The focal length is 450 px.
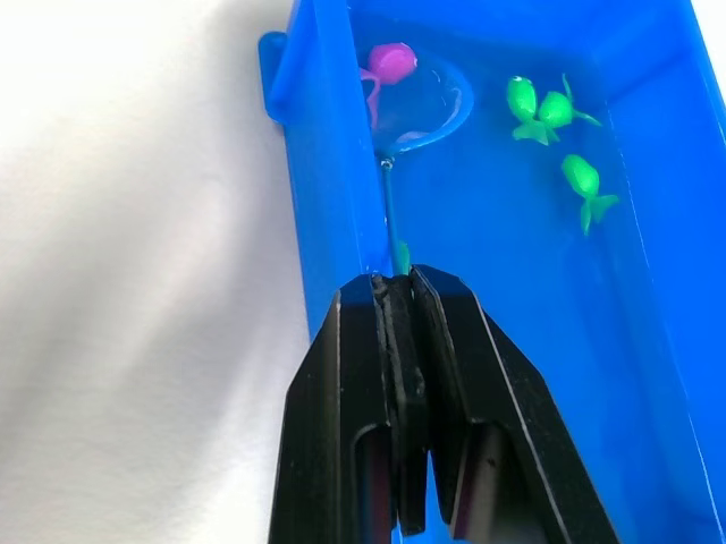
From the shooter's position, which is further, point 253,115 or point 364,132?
point 253,115

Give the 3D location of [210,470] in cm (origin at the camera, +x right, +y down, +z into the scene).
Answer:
(-5.1, 6.7, 14.6)

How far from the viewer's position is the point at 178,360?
0.493ft

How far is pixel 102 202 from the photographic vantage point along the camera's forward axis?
0.155m

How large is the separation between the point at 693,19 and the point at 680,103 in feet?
0.120

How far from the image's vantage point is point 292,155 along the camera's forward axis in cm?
17.5

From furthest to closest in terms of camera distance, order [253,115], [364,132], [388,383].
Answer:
[253,115]
[364,132]
[388,383]

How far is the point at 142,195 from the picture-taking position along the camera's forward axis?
0.160m

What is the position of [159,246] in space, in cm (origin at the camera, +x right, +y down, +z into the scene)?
(-7.3, -0.8, 15.8)

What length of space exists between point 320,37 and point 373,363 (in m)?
0.106

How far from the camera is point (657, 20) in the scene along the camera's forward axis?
0.215m

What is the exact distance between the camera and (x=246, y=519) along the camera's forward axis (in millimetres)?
145

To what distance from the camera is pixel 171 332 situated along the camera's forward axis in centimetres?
15.2

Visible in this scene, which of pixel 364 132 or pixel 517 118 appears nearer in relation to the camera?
pixel 364 132

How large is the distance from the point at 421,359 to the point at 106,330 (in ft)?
0.392

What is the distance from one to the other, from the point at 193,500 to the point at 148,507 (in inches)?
0.53

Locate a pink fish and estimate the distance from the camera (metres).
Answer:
[390,61], 0.183 metres

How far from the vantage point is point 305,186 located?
0.163m
